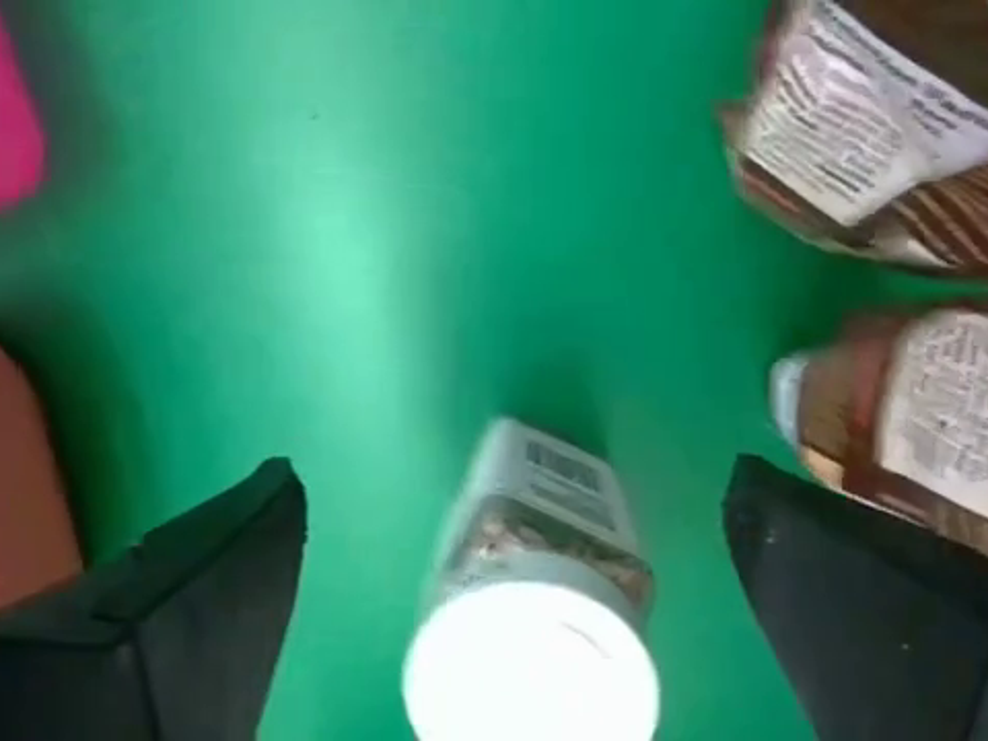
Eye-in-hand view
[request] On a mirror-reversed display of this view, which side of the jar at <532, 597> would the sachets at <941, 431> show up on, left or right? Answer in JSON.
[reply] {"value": "left"}
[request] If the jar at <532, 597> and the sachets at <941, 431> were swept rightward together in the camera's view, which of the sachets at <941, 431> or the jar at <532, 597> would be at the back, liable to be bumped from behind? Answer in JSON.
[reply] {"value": "the jar"}
